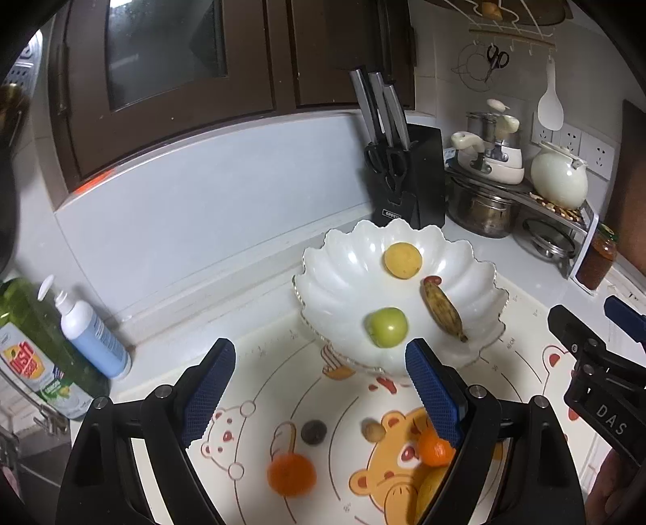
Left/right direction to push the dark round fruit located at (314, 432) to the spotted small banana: right.
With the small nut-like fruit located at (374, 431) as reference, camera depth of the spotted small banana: farther.
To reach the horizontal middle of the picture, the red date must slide left.
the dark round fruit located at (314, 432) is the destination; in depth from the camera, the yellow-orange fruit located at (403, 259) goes closer
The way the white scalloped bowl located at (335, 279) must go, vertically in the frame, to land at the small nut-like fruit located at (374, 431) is down.
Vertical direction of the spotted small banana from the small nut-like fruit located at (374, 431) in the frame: up
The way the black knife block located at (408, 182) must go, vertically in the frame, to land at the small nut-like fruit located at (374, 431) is down.
